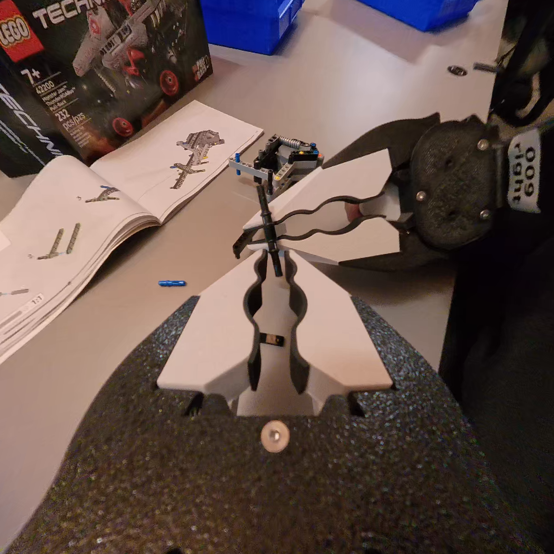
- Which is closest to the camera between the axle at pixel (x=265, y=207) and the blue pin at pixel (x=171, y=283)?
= axle
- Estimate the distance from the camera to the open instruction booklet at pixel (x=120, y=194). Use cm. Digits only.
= 23.8
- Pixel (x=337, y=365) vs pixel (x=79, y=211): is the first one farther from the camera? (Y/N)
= N.
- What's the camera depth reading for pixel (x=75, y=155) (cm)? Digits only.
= 26.8
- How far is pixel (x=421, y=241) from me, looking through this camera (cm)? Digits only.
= 15.4
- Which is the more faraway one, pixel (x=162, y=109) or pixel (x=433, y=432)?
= pixel (x=162, y=109)
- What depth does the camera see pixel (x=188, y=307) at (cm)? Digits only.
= 9.1
